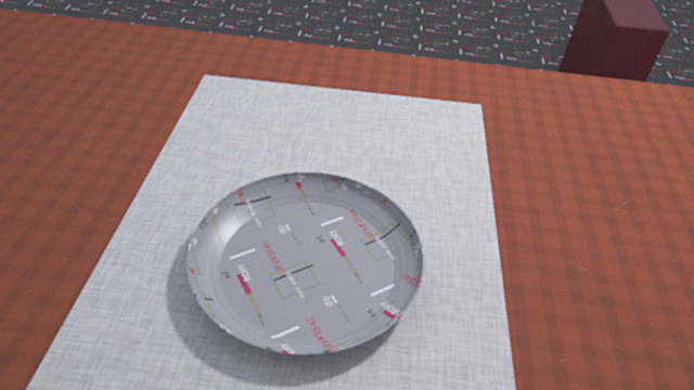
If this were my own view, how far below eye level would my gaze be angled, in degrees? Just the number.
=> 43
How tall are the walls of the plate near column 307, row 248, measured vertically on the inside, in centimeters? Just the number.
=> 1.8
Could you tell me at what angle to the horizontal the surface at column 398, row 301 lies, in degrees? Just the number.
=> 35
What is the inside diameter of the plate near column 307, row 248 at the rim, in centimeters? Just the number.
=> 18.3
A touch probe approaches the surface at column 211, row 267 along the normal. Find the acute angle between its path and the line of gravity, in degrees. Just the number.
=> 29
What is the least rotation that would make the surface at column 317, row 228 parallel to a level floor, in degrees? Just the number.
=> 0
